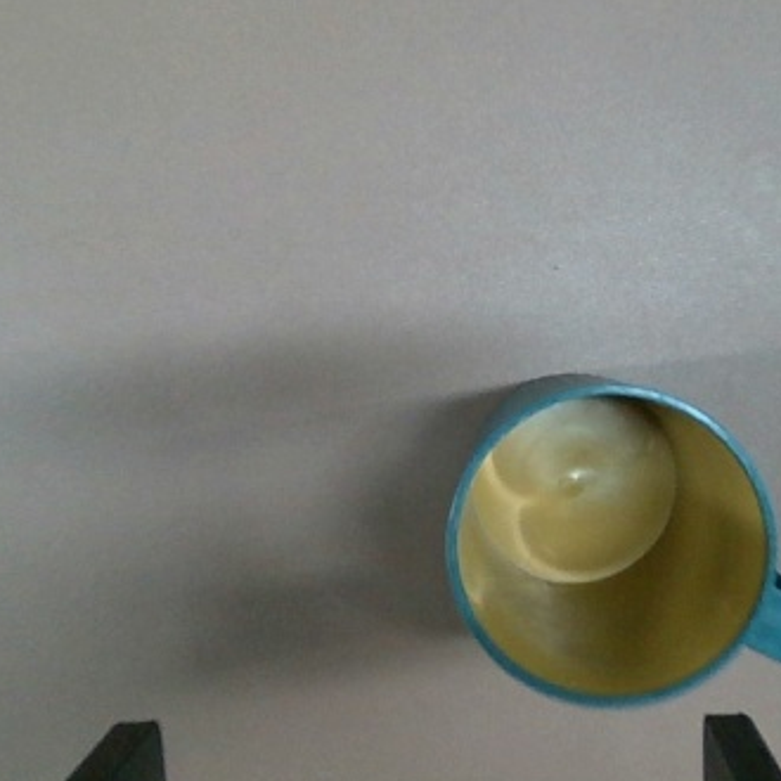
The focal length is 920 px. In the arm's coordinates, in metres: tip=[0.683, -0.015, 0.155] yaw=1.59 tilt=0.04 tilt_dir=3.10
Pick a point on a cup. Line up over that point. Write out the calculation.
Cup: pixel (616, 538)
Going straight down, the gripper lands at: (460, 552)
Offset right in the picture ≈ 0.054 m
Offset up in the picture ≈ -0.003 m
Picture right, in the arm's axes = (cos(yaw), sin(yaw)) = (cos(1.59), sin(1.59)) = (-0.019, 1.000)
Picture up, in the arm's axes = (-sin(yaw), cos(yaw)) = (-1.000, -0.019)
Move = offset right · picture right + offset up · picture up = 0.054 · (-0.019, 1.000) + (-0.003) · (-1.000, -0.019) = (0.002, 0.054) m
New position = tip + move = (0.683, -0.015) + (0.002, 0.054) = (0.685, 0.039) m
Length of the move = √(0.002² + 0.054²) = 0.054 m
Lined up before moving (within 0.02 m)? 0.054 ≥ 0.02, so no
